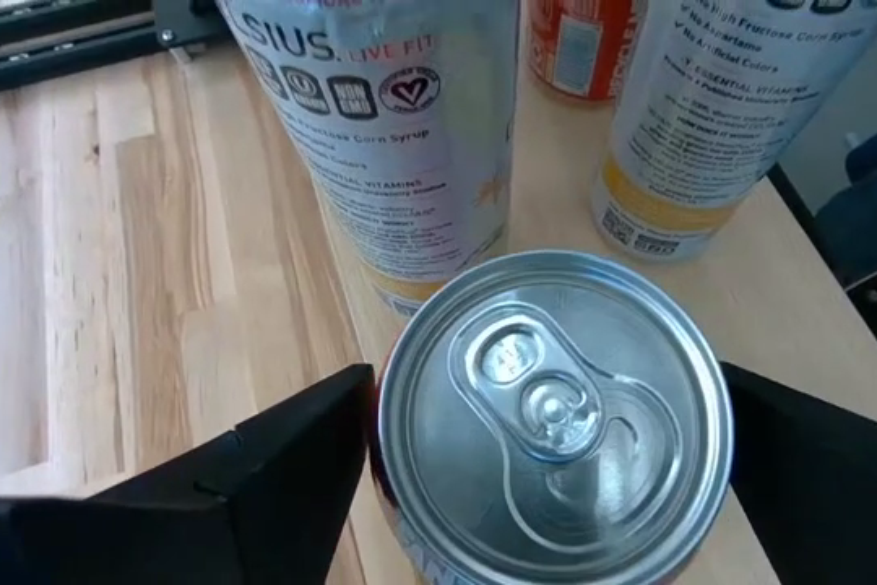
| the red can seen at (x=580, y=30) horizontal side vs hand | Right. |
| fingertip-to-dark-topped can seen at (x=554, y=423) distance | 23 mm. |
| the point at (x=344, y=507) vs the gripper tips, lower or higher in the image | Lower. |
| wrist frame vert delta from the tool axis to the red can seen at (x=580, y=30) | 85 mm up. |
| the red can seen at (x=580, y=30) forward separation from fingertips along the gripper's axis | 146 mm. |
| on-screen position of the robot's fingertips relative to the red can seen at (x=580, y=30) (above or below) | Below. |
